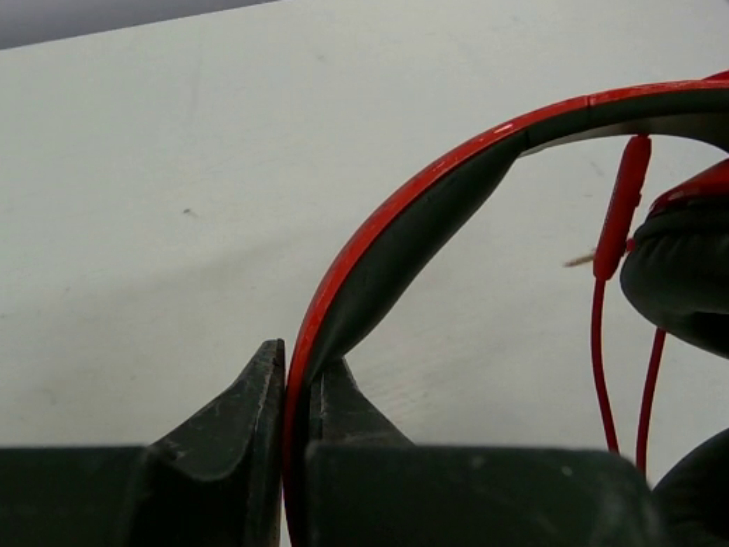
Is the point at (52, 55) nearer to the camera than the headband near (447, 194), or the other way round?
headband near (447, 194)
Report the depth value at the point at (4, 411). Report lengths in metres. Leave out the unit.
0.280
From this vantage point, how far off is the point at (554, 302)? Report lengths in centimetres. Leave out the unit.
38.9
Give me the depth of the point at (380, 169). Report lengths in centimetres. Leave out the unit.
40.4
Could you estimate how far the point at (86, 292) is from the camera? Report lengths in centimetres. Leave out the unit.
31.7
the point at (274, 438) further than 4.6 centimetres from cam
yes
